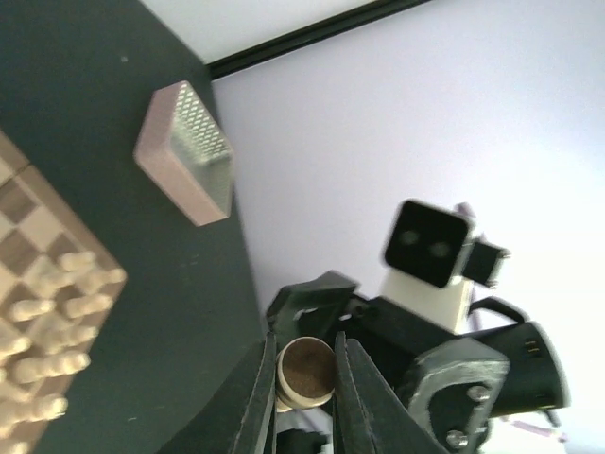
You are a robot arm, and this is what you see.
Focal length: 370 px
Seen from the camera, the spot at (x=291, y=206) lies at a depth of 83.6 centimetres.
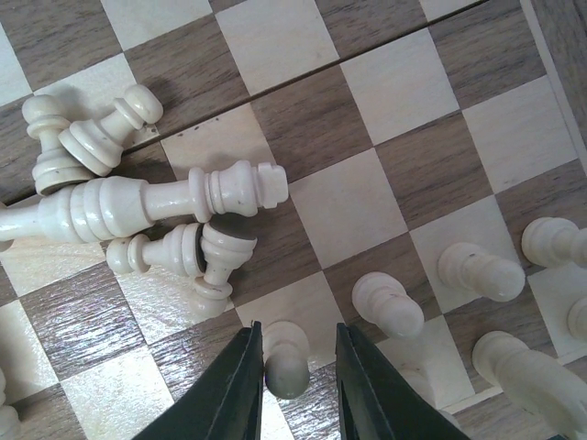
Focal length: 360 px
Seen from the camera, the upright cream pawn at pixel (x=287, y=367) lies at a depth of 9.2 centimetres.
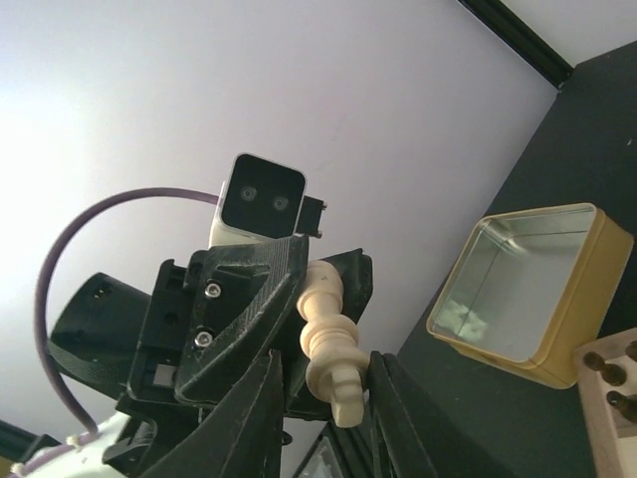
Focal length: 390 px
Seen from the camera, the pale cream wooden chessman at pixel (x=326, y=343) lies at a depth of 9.7 centimetres.
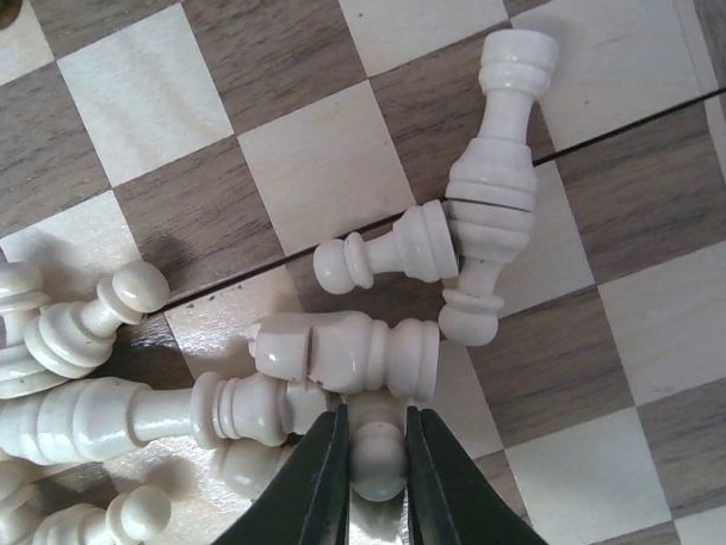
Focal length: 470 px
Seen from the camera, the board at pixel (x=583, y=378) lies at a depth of 10.3 centimetres.
